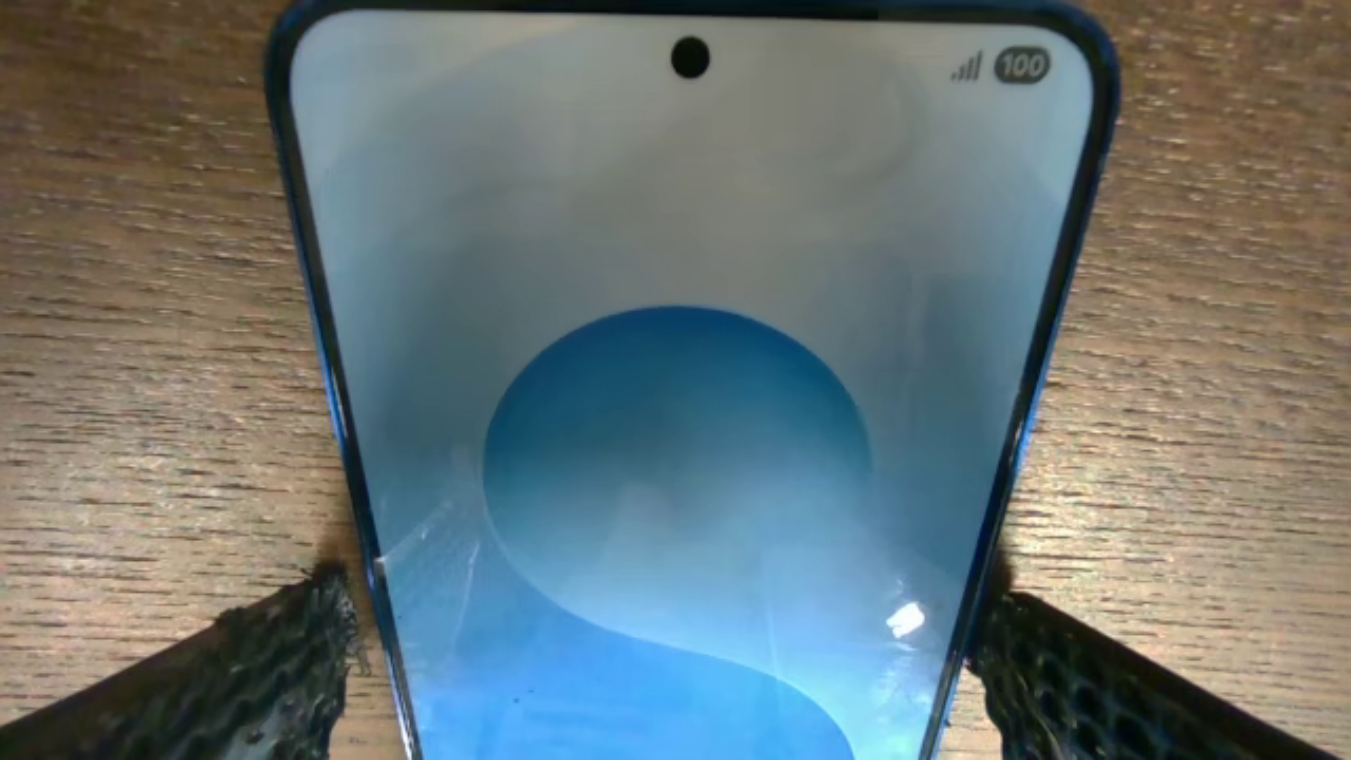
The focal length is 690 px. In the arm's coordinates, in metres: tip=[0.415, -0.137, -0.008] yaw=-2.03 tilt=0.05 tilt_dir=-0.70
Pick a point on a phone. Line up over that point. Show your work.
Phone: pixel (691, 224)
Where the gripper would land: (670, 623)
Error right in the picture ≈ 0.002 m
Error up in the picture ≈ 0.055 m
Picture right, in the arm's axes = (cos(yaw), sin(yaw)) = (cos(-2.03), sin(-2.03)) = (-0.443, -0.896)
Picture up, in the arm's axes = (-sin(yaw), cos(yaw)) = (0.896, -0.443)
Move = error right × picture right + error up × picture up = 0.002 × (-0.443, -0.896) + 0.055 × (0.896, -0.443) = (0.048, -0.026) m
Target = tip + move = (0.415, -0.137) + (0.048, -0.026) = (0.463, -0.163) m
Distance to move = √(0.048² + (-0.026)²) = 0.055 m
Already lined up (within 0.02 m)? 0.055 ≥ 0.02, so no
